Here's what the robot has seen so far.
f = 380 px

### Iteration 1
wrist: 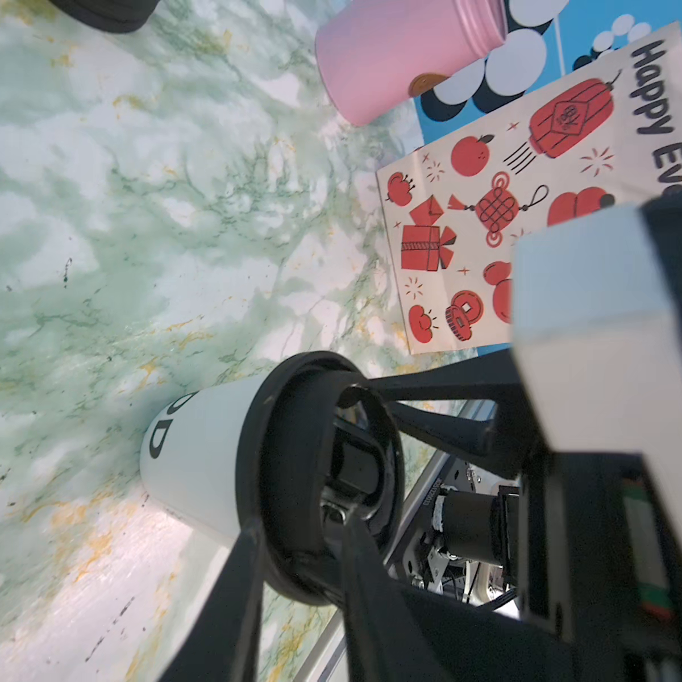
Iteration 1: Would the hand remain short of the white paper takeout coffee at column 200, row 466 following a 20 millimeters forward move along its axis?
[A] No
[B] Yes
[B] Yes
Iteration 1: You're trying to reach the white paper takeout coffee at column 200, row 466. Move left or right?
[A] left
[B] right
[A] left

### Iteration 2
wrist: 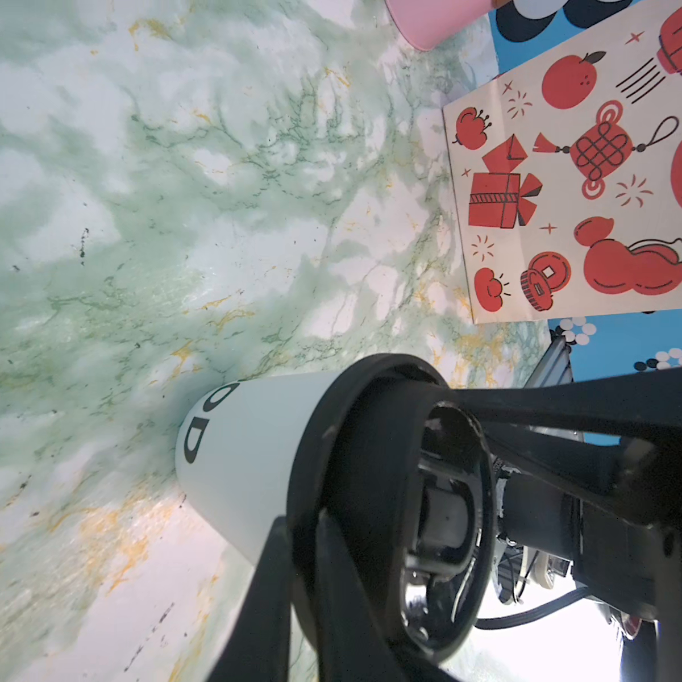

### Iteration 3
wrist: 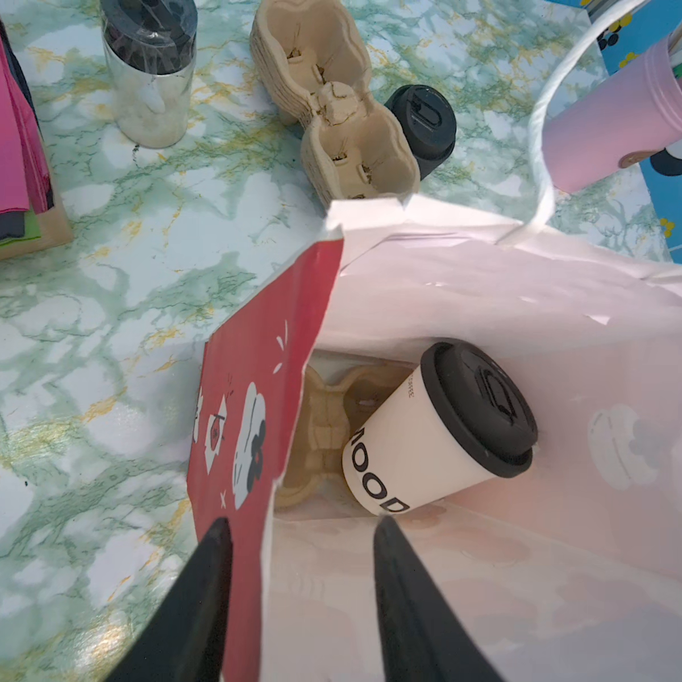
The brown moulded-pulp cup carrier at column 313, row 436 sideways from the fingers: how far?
13 millimeters right
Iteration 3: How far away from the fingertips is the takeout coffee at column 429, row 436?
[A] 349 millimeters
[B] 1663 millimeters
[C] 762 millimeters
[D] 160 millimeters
[D] 160 millimeters

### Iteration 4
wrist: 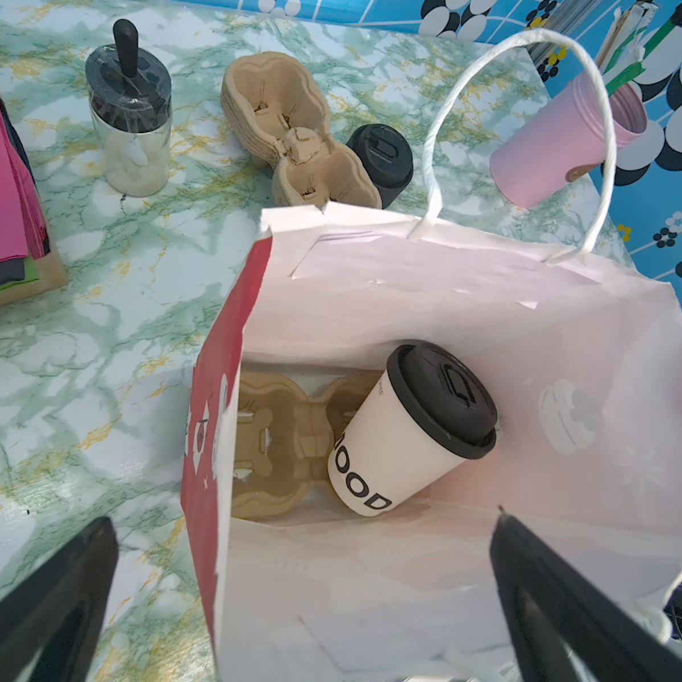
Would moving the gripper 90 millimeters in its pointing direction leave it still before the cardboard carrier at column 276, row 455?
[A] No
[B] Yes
[B] Yes
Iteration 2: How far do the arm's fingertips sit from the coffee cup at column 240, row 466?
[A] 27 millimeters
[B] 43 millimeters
[B] 43 millimeters

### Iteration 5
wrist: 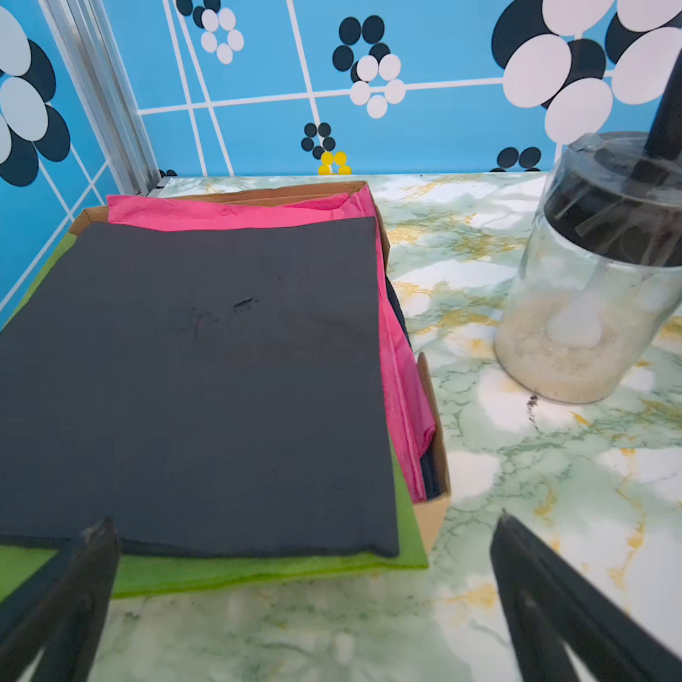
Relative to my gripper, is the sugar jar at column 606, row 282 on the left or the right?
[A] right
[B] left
[A] right
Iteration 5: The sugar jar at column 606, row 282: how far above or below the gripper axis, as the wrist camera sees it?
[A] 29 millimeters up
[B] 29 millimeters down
[A] 29 millimeters up
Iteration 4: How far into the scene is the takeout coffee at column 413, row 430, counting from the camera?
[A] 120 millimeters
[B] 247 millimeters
[B] 247 millimeters
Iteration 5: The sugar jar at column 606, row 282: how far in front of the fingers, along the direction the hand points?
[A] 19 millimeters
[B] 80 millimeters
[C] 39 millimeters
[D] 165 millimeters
[B] 80 millimeters
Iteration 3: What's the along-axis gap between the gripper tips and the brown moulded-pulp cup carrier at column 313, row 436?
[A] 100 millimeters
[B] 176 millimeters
[B] 176 millimeters
